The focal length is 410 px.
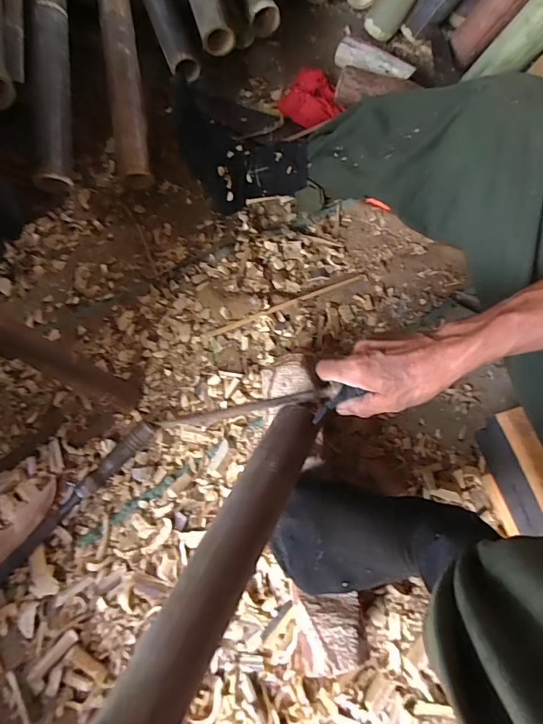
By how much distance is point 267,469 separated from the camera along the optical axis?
1.377 ft

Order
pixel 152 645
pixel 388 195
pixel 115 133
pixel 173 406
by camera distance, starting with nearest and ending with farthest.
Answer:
pixel 152 645 < pixel 388 195 < pixel 173 406 < pixel 115 133

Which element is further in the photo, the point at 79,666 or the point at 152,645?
the point at 79,666

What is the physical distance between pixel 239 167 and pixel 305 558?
0.540 metres

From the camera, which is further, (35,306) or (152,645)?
(35,306)

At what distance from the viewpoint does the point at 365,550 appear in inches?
17.44

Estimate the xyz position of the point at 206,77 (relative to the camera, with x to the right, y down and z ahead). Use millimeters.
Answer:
(-126, -558, 732)

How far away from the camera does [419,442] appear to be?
0.565m

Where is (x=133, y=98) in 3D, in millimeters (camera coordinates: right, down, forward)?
(-231, -442, 633)

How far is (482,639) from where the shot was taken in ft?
0.648

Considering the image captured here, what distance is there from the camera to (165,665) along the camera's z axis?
12.30 inches

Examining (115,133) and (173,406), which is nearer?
(173,406)

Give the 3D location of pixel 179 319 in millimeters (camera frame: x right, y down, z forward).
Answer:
(-134, -68, 605)

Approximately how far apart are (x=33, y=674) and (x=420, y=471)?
19.14 inches

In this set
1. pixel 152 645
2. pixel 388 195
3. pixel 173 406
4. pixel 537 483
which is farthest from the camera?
pixel 173 406

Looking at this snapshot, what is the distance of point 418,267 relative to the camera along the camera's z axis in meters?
0.632

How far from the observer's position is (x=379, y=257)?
64.1 cm

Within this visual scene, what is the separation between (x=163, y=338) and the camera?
599 mm

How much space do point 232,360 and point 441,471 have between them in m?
0.314

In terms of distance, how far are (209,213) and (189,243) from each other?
0.063m

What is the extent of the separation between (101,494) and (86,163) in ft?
1.767

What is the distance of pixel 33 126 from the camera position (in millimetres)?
682

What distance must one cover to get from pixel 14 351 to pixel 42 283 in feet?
0.644
